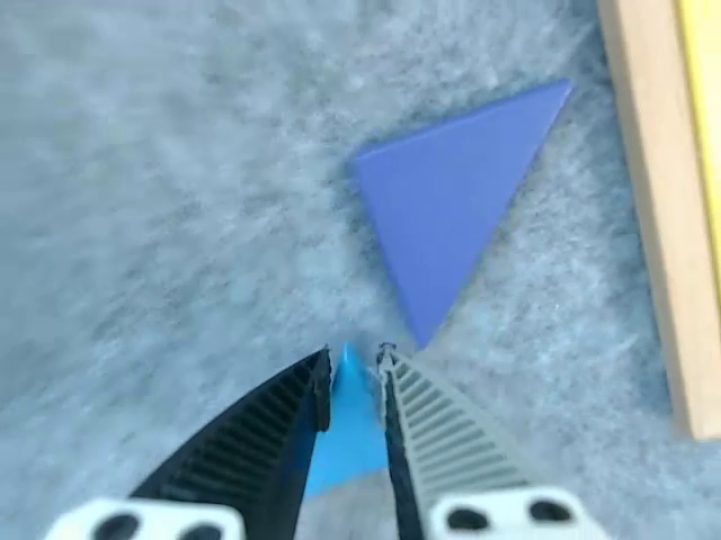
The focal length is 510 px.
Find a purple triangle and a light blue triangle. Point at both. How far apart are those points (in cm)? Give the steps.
Purple triangle: at (439, 186), depth ~ 10.3 cm
Light blue triangle: at (352, 450), depth ~ 12.8 cm
Gap in the image plane ~ 6.5 cm
Depth gap = 12.8 - 10.3 = 2.5 cm
Distance = sqrt(gap in the image plane**2 + depth gap**2) = sqrt(6.5**2 + 2.5**2) = 7.0 cm
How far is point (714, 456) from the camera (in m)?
0.136
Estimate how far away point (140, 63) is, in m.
0.103
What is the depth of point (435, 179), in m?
0.103
